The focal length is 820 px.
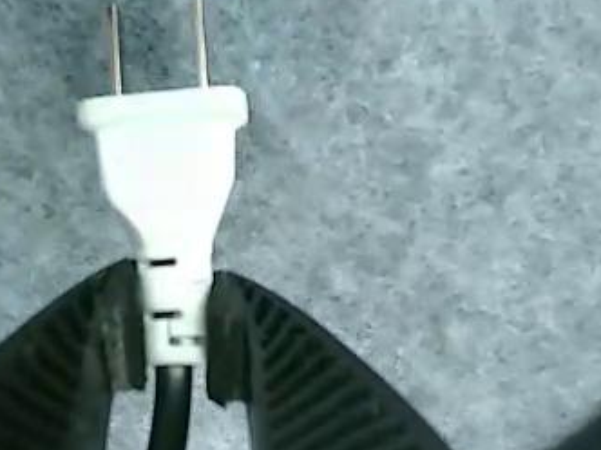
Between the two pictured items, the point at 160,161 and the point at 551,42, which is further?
the point at 551,42

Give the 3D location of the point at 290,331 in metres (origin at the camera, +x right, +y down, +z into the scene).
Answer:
(-0.001, 0.015, 0.115)

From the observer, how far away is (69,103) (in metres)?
0.14

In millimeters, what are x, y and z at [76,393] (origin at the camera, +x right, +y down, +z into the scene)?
(-27, 20, 100)

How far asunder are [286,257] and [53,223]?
0.04 metres

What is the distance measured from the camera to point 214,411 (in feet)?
0.58

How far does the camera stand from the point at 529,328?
0.17 meters

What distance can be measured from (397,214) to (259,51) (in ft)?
0.14

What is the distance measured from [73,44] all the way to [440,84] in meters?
0.07

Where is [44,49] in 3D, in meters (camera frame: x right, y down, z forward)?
(-0.045, -0.031, 0.141)

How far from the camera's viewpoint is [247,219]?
15.8 cm

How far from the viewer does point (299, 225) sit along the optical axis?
0.16 meters

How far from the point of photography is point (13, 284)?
15.8 cm

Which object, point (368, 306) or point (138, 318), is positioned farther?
point (368, 306)

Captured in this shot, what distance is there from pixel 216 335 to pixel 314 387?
0.073 ft

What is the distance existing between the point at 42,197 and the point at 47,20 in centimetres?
3.3

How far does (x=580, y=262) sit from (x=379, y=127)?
52 millimetres

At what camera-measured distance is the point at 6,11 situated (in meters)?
0.14

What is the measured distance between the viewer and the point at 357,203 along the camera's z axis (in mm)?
159

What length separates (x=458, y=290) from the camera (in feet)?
0.56

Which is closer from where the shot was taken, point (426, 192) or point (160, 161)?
point (160, 161)
